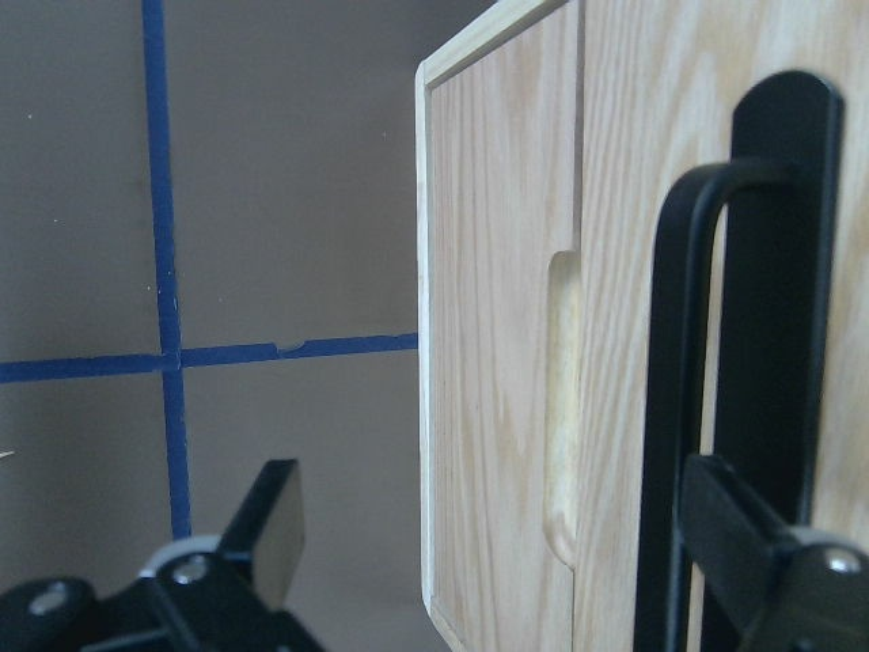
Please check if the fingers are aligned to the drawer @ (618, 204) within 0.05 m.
no

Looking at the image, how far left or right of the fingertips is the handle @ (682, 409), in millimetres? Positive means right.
43

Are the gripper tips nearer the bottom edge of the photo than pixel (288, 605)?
no

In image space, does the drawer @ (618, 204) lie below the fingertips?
no

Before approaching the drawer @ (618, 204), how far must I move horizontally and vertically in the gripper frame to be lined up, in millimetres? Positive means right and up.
[43, 66]

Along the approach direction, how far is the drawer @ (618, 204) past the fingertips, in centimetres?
6.4

